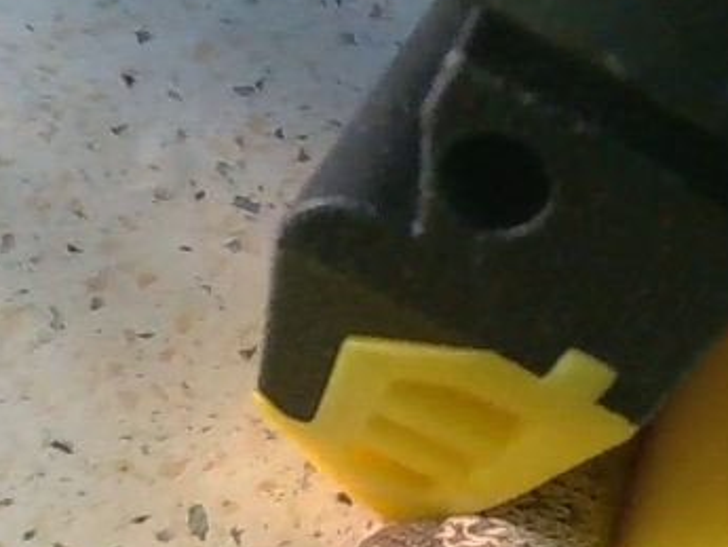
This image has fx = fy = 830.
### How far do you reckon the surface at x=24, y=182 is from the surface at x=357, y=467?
67 mm.

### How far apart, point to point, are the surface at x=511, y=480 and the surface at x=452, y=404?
16 mm.

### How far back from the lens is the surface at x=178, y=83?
134 mm.

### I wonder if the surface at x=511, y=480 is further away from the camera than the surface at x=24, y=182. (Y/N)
N.

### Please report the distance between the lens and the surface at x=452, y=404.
61 mm.

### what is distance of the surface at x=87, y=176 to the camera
124 mm.

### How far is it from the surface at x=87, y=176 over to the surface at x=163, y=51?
25 mm.

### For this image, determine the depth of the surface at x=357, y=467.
84 mm.

